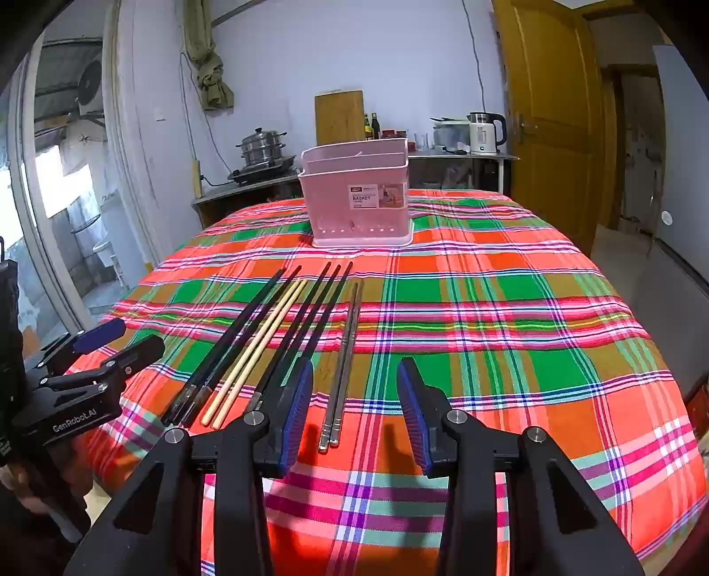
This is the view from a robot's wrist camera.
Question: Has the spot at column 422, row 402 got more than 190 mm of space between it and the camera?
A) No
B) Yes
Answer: A

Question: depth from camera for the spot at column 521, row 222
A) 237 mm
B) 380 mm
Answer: B

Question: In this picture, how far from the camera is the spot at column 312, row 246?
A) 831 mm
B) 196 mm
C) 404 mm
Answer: C

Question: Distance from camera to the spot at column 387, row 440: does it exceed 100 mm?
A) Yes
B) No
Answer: A

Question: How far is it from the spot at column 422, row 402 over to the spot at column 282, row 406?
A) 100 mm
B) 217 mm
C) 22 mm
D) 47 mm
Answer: D

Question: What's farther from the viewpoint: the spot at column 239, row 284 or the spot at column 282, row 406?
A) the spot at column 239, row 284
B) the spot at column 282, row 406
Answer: A

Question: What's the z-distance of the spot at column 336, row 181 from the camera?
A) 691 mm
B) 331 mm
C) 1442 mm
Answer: B

